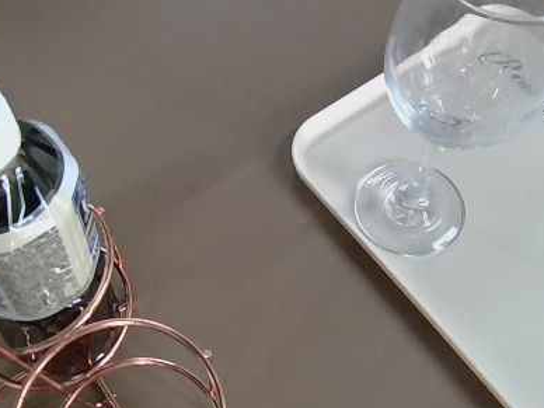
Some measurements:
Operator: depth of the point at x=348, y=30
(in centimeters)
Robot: about 49.9 cm
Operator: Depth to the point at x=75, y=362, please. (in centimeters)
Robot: about 33.2 cm
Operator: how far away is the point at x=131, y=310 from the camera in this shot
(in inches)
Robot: about 14.3 in
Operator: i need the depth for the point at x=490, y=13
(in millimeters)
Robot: about 239 mm
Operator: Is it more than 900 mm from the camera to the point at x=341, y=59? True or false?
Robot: false
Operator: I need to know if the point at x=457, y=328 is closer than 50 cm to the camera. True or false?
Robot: true
